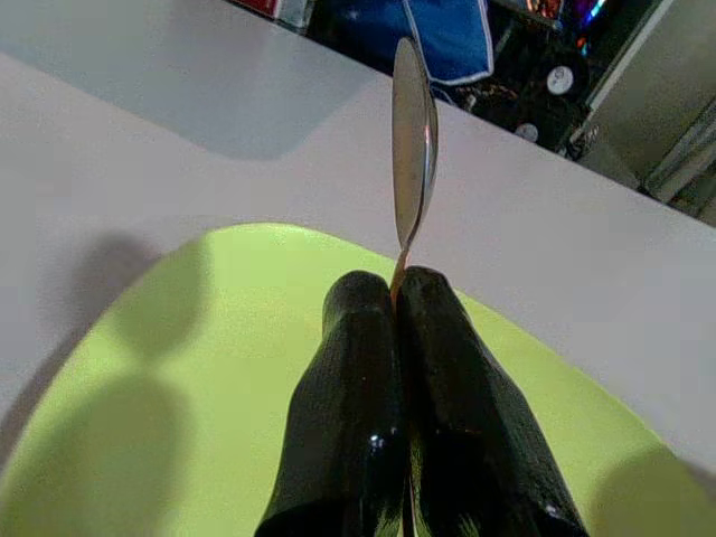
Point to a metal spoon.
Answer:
(413,147)

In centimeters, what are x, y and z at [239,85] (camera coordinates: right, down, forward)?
(-9.9, -15.2, 38.4)

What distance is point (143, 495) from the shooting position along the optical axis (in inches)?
4.68

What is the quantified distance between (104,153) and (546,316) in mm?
265

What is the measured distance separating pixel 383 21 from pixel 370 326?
0.700 meters

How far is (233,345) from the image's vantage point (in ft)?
0.542

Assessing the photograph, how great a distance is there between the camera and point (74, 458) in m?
0.117

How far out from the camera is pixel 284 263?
20.2 cm

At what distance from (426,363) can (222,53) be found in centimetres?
44.7

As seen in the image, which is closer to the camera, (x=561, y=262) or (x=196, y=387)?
(x=196, y=387)

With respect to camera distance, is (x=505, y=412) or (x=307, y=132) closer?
(x=505, y=412)

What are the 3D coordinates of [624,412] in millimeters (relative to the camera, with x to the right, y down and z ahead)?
(119, 66, 202)

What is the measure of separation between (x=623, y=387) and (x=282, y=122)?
29.1 centimetres

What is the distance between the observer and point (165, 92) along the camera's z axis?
1.061ft

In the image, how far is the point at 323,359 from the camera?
73mm

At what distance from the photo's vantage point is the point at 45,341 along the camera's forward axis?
0.148 meters

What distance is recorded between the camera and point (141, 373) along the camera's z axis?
0.463 ft

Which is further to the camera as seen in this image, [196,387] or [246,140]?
[246,140]
